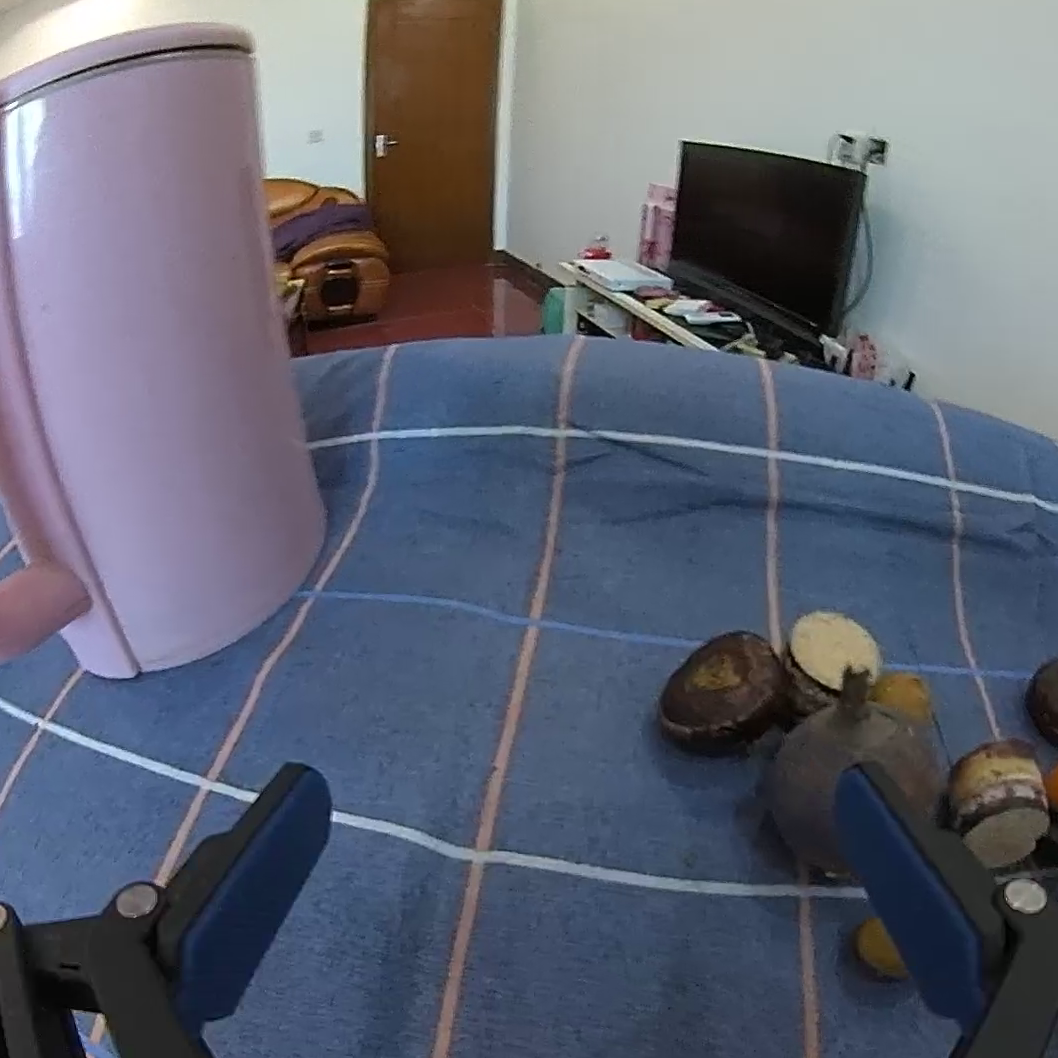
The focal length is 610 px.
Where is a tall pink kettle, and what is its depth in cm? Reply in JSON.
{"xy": [117, 458], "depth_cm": 14.2}
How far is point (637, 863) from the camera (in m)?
0.152
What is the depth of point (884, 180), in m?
1.136
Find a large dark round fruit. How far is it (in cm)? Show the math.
Pixel: (723, 697)
Opposite edges: (666, 734), (779, 659)
Size in the image = √((779 - 666)² + (734 - 659)²) = 136 px
Real size ≈ 4.1 cm
Distance from the camera = focal length × real size / size in the image = 610 × 4.1 / 136 = 18.4 cm
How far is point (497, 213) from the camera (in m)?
3.543
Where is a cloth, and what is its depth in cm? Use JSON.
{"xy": [550, 517], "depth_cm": 25.1}
